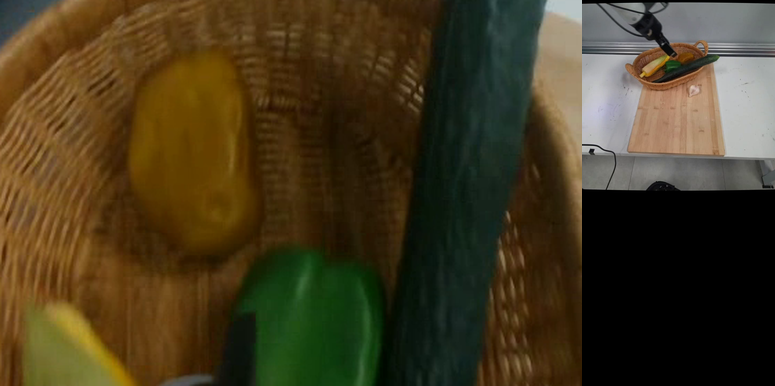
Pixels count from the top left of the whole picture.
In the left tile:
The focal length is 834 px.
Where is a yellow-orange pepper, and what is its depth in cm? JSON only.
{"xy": [189, 155], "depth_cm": 34.9}
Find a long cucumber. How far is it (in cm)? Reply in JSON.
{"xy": [479, 134], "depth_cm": 29.5}
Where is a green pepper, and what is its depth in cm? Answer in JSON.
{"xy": [306, 342], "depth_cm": 31.1}
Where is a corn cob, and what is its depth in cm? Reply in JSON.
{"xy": [71, 376], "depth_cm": 32.3}
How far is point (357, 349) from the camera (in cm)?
30.7
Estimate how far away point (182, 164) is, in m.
0.348
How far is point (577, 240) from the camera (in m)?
0.306
